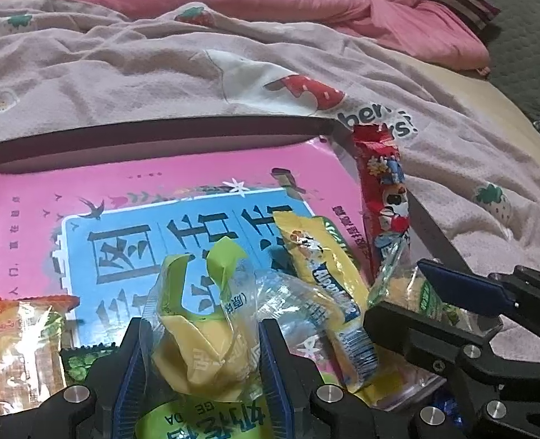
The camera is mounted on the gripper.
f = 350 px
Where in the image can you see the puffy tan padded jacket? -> No puffy tan padded jacket in view, so I can't say.
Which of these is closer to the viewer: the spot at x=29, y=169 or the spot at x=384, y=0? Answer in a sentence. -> Weighing the spot at x=29, y=169 against the spot at x=384, y=0 for camera distance, the nearer is the spot at x=29, y=169.
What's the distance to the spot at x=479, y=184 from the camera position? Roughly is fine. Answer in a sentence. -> Relative to the camera, the spot at x=479, y=184 sits at a depth of 322 mm.
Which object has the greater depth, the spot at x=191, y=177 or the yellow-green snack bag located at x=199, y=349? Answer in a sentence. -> Seen from the camera, of the spot at x=191, y=177 and the yellow-green snack bag located at x=199, y=349 the further one is the spot at x=191, y=177.
